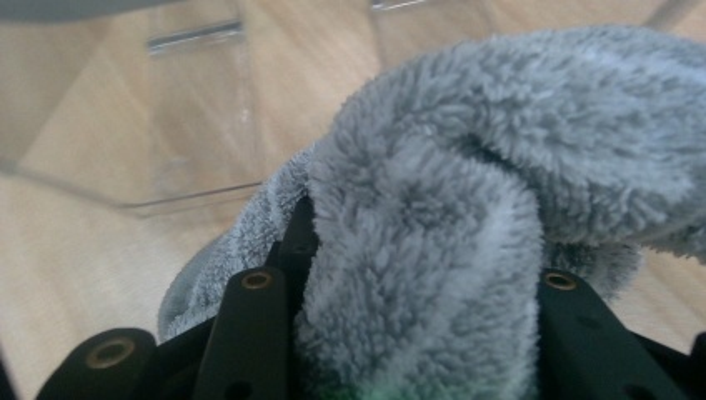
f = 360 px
* **the grey fluffy cloth at (467, 190) distance to camera (inches):** 2.6
* **camera range to the organizer at (200, 109) (inches):** 5.8
* **distance from the organizer at (200, 109) to the grey fluffy cloth at (467, 190) (inches):** 4.8
* **point (348, 184) range from camera (inches):** 2.9
* **camera range to point (648, 150) (inches):** 2.7
